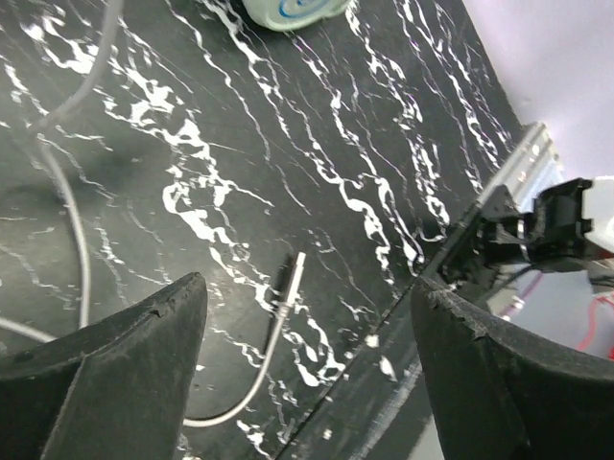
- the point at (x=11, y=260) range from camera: 244 millimeters
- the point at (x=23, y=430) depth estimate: 57 millimeters
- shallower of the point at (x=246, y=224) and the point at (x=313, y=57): the point at (x=246, y=224)
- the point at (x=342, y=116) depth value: 419 millimeters
